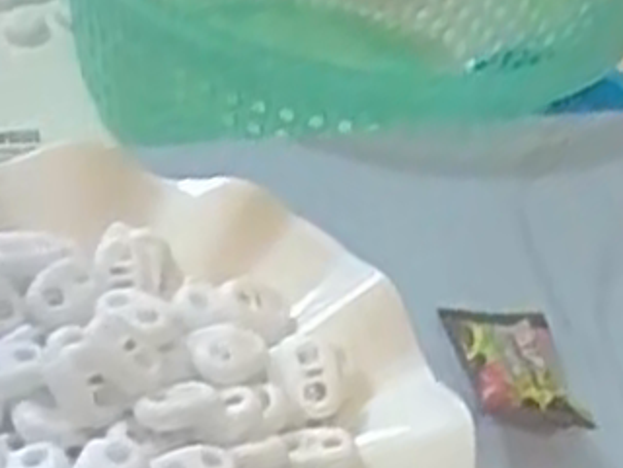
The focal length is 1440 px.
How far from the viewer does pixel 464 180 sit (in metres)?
0.486

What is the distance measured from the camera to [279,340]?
0.377m

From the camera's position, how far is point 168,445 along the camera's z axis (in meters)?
0.334

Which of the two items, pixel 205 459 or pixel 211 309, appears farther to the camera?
pixel 211 309

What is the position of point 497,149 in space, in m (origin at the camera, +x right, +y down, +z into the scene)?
(0.062, -0.029, 0.499)

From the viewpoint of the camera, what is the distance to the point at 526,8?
0.643 m

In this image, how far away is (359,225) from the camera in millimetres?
442

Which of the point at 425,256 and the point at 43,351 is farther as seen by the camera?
the point at 425,256

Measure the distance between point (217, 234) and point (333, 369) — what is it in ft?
0.174

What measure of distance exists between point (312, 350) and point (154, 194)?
0.066 m

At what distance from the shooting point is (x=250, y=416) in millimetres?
351

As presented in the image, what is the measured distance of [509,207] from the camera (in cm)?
48.1

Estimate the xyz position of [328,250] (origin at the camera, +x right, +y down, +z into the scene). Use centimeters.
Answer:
(0.4, 0.5, 40.6)

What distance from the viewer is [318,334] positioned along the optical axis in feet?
1.253

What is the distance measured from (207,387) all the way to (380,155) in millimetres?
158

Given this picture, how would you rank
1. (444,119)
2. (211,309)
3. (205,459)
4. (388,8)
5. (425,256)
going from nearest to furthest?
(205,459)
(211,309)
(425,256)
(444,119)
(388,8)

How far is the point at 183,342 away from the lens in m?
0.358

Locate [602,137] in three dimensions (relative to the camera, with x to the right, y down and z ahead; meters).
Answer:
(0.102, -0.034, 0.523)

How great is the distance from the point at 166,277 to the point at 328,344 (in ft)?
0.152

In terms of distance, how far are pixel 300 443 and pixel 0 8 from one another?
1.174ft

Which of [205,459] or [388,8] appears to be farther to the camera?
[388,8]

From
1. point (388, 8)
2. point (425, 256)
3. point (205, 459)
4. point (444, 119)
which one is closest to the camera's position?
point (205, 459)

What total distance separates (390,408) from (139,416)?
0.071m
